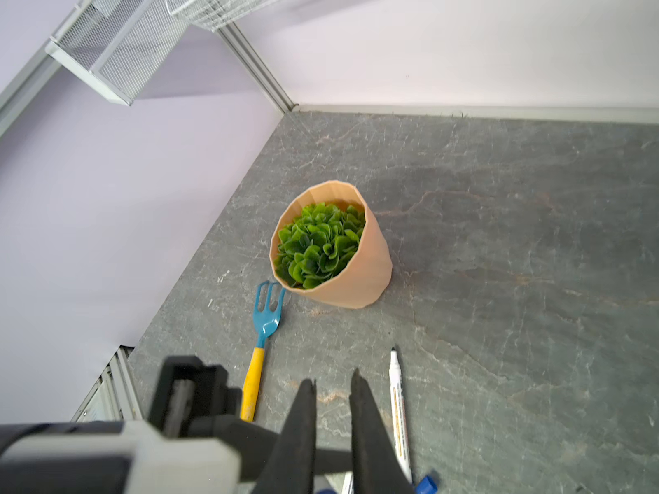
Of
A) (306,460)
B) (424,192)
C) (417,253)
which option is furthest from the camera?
(424,192)

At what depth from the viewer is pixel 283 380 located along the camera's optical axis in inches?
16.19

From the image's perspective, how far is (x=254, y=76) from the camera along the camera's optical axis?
69.7 centimetres

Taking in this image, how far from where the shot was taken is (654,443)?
0.705 ft

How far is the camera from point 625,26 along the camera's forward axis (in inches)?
10.59

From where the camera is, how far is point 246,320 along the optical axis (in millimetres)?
503

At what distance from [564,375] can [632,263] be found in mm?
119

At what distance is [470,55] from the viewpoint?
0.383 metres

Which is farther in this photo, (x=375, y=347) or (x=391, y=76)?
(x=391, y=76)

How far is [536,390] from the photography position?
0.262 m

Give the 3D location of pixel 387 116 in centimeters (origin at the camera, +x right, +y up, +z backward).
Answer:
(11.2, 23.5, -52.2)

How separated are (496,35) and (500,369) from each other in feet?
1.235

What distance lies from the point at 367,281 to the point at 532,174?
0.242 meters

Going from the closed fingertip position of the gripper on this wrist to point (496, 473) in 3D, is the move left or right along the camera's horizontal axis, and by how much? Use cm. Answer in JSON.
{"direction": "right", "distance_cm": 15.1}

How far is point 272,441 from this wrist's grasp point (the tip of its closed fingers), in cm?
5.3

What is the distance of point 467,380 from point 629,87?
0.358m

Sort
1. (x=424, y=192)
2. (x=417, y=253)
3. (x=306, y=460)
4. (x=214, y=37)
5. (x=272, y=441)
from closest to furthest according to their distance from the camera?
1. (x=306, y=460)
2. (x=272, y=441)
3. (x=417, y=253)
4. (x=424, y=192)
5. (x=214, y=37)

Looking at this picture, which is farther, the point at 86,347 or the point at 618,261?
the point at 86,347

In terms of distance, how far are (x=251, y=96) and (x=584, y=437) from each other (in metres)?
0.815

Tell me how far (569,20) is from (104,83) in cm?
60.4

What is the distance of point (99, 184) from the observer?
55.8 cm

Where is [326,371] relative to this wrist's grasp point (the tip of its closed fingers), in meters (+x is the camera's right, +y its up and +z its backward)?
(-0.003, -0.110, -0.285)

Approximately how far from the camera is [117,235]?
0.604 m

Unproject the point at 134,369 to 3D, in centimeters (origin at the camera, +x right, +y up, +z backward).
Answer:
(-43.0, -25.2, -62.4)

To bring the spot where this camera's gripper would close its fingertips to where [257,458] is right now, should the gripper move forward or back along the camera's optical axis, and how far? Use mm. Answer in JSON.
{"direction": "forward", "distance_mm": 30}

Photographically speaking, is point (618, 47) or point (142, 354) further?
point (142, 354)

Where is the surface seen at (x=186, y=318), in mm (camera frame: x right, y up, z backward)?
(-305, -141, -600)
